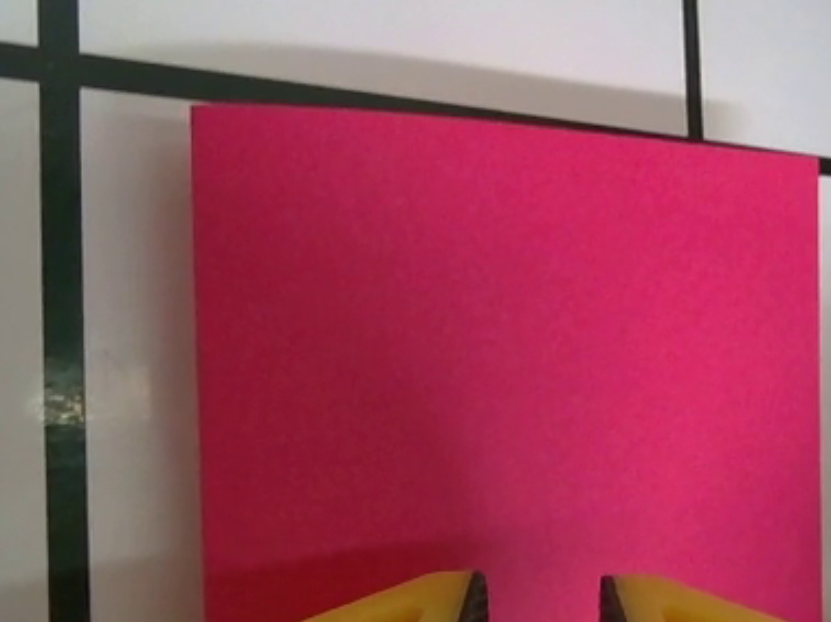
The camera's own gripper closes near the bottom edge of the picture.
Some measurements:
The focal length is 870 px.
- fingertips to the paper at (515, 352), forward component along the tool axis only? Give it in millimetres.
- about 26 millimeters
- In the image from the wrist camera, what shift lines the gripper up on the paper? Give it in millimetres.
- 4 millimeters to the left and 18 millimeters up
